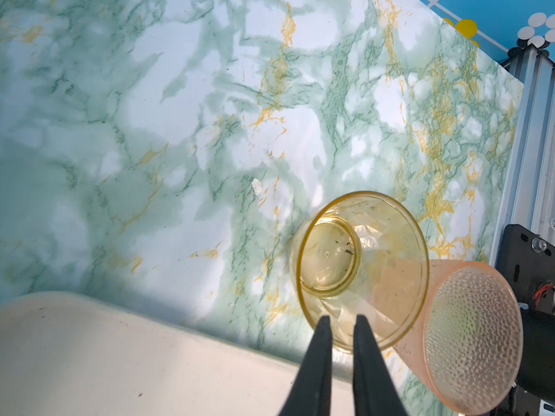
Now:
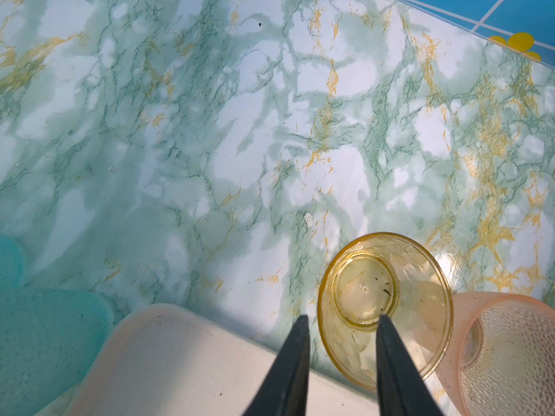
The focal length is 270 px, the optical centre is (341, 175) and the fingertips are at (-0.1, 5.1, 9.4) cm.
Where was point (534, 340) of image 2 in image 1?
[473, 301]
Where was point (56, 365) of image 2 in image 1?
out of view
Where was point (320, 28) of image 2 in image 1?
out of view
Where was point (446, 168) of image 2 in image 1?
[401, 141]
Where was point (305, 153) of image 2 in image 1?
[254, 109]
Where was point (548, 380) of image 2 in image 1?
[483, 334]
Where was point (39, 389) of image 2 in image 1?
out of view
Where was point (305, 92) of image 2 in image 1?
[255, 36]
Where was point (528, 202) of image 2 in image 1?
[467, 178]
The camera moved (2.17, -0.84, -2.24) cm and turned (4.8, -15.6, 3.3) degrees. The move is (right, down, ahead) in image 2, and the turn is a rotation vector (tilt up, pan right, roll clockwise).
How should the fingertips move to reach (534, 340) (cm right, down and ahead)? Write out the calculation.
In image 1: (473, 301)
Lens distortion: small
Without the rotation = (473, 301) rotated by (-4.8, 15.6, -3.3) degrees = (602, 348)
Parallax in x = 602 - 534 = 68 px
Pixels from centre = 602 - 341 = 261 px
Depth = (focal length * move right - pixels from centre * move ahead) / parallax = (270 * 2.17 - 261 * (-2.24)) / 68 = (585.9 - (-584.64)) / 68 = 1170.54 / 68 = 17.2 cm
Right of the camera ~ 12.3 cm
Down from the camera ~ 9.9 cm
Offset = (right, down, depth) - fingertips = (12.3, 9.9, 17.2) - (-0.1, 5.1, 9.4) = (12.4, 4.8, 7.8) cm
Between the fingers? no
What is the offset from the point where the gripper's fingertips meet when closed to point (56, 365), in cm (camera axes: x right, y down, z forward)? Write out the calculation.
In image 1: out of view, so can't triangulate
Estimated depth ~ 15.0 cm
Right of the camera ~ -15.9 cm
Down from the camera ~ 9.9 cm
Offset = (right, down, depth) - fingertips = (-15.9, 9.9, 15.0) - (-0.1, 5.1, 9.4) = (-15.8, 4.8, 5.6) cm
Between the fingers? no
